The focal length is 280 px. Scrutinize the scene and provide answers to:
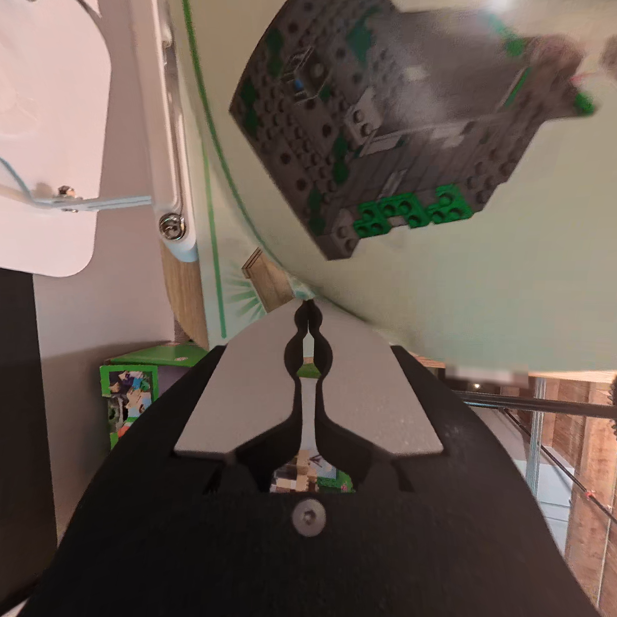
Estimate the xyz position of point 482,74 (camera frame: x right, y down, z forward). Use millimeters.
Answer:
(51, -69, 86)

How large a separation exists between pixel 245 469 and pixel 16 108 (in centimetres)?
29.0

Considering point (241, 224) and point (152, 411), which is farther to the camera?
point (241, 224)

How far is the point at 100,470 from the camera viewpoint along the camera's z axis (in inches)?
2.31

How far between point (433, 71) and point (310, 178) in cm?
4.7

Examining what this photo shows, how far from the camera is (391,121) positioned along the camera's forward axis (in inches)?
3.61

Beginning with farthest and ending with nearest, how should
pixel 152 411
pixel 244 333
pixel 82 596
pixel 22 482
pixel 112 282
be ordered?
1. pixel 112 282
2. pixel 22 482
3. pixel 244 333
4. pixel 152 411
5. pixel 82 596

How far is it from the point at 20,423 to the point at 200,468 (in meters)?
0.254

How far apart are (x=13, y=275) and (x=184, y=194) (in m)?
0.184

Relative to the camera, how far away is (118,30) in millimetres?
282

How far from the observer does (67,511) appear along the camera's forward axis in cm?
24.3

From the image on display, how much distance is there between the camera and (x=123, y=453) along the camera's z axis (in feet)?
0.204

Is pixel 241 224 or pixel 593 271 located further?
pixel 241 224

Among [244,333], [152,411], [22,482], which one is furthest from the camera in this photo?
[22,482]

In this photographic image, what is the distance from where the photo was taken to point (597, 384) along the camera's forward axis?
3.194 metres

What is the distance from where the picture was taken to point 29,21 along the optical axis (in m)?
0.210

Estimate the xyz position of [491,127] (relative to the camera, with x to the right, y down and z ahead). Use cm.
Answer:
(5.4, -5.3, 8.5)

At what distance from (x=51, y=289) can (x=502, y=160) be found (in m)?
0.305

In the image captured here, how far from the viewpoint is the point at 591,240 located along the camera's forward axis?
0.278 ft

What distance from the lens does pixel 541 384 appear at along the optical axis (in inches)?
147.80

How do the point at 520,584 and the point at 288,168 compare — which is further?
the point at 288,168

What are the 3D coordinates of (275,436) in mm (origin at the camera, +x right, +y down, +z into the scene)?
(-8, 31, 67)

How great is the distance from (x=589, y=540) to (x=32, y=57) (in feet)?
17.385
